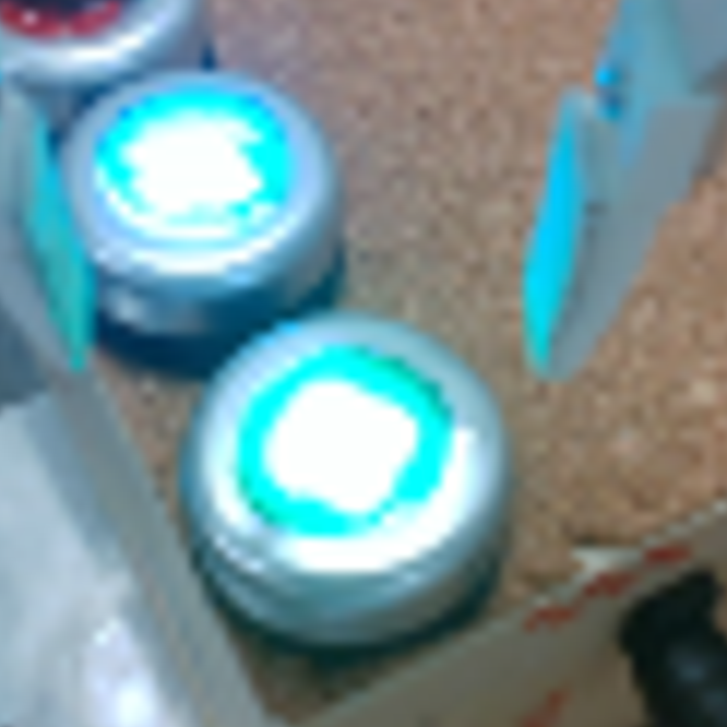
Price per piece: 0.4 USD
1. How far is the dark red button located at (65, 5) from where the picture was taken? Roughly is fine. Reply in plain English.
The camera is 32 centimetres from the dark red button located at (65, 5).
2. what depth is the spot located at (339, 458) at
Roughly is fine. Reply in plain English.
25 centimetres, roughly.
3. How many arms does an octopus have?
An octopus has eight arms.
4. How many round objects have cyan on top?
Two round objects have cyan on top.
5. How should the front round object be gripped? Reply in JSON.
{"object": "front round silvery object", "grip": "opposite sides of the rim", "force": "gentle", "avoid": "bumping its neighbour"}
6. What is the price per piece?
0.4 USD
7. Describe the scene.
Silvery round objects stand in a line on a speckled brown surface, with parts of a gripper at the sides. There is shiny pale material at the lower left, and a pale edge with red marks beside something black at the lower right. The picture is blurry.
